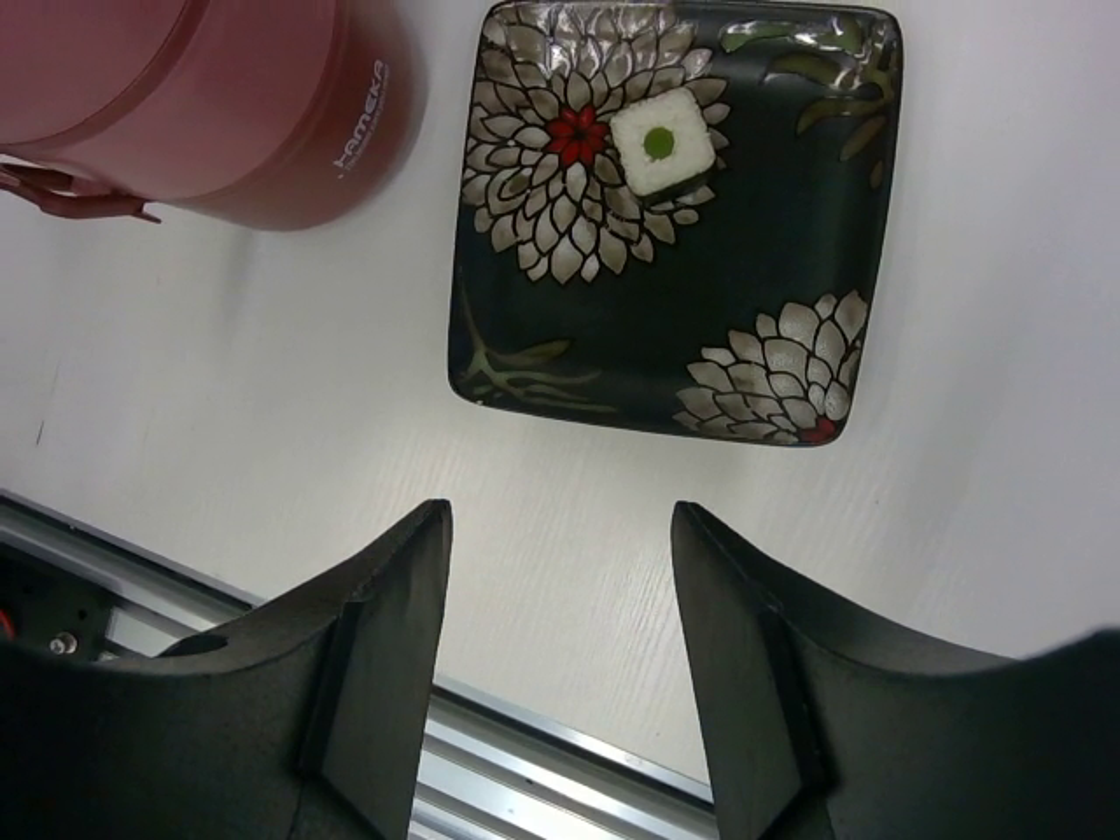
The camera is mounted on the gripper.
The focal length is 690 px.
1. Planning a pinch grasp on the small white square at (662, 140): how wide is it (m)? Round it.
Best guess: 0.04 m.
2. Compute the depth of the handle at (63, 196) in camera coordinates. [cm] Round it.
Approximately 25 cm.
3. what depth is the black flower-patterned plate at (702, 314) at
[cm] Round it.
Maybe 33 cm.
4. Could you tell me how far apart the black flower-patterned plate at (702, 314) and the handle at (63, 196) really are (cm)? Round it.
About 27 cm apart.
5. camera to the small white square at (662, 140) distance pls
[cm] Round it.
Looks like 30 cm.
